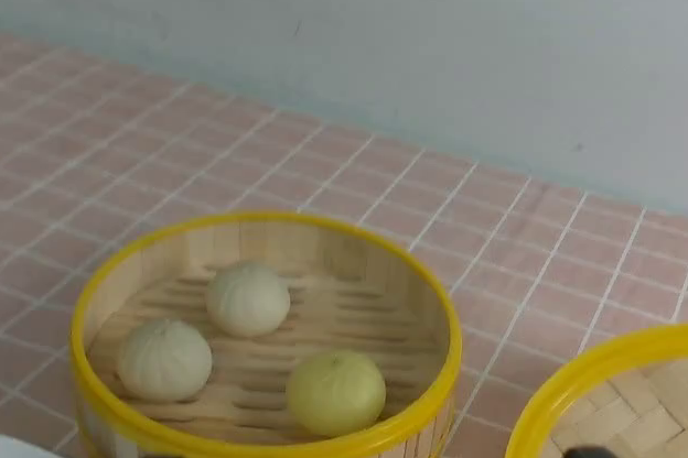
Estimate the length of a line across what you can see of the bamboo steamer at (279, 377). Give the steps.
True size: about 20.3 cm
Edges: (76, 377), (455, 377)
Apparent size = 455 - 76 = 379 px
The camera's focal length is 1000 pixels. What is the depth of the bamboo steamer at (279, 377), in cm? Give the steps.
Distance = focal length * true size / apparent size = 1000 * 20.3 / 379 = 53.6 cm
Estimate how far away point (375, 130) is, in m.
0.910
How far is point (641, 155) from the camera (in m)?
0.805
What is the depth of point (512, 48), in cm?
81.0
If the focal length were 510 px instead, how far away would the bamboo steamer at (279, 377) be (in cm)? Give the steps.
Distance = focal length * true size / apparent size = 510 * 20.3 / 379 = 27.3 cm
